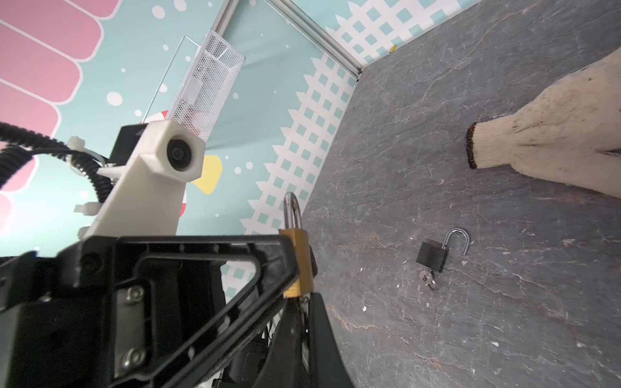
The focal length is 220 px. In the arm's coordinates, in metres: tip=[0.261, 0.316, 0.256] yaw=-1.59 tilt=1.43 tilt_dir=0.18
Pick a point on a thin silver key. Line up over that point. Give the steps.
Thin silver key: pixel (304, 310)
Where the gripper would land: (303, 309)
Offset right in the picture: about 0.008 m
Offset up in the picture: about -0.004 m
Picture right, in the arm's axes = (cos(yaw), sin(yaw)) = (cos(-1.59), sin(-1.59)) = (-0.019, -1.000)
Picture up, in the arm's axes = (-sin(yaw), cos(yaw)) = (1.000, -0.019)
Move = offset right * picture right + offset up * picture up = 0.008 * (-0.019, -1.000) + (-0.004) * (1.000, -0.019) = (-0.004, -0.008) m
New position = tip + move = (0.261, 0.316) + (-0.004, -0.008) = (0.257, 0.308) m
Distance to move = sqrt((-0.004)^2 + (-0.008)^2) = 0.009 m
Lined up already (within 0.02 m)? 0.009 < 0.02, so yes
